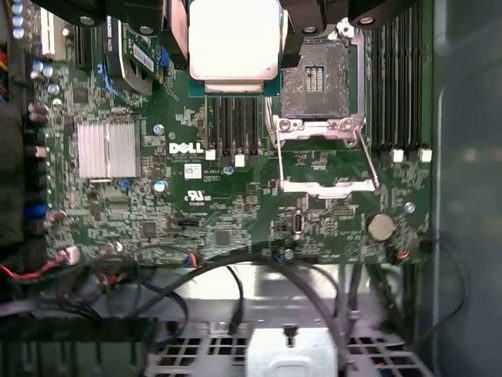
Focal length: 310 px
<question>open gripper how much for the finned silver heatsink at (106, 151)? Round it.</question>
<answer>5 centimeters wide.</answer>
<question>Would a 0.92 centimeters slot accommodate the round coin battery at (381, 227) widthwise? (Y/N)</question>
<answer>N</answer>
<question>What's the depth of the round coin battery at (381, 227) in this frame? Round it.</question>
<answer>I'd say 24 centimeters.</answer>
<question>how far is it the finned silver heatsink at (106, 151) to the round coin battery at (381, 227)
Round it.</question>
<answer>Looks like 22 centimeters.</answer>
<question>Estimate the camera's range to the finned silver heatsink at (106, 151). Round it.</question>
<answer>The depth is 23 centimeters.</answer>
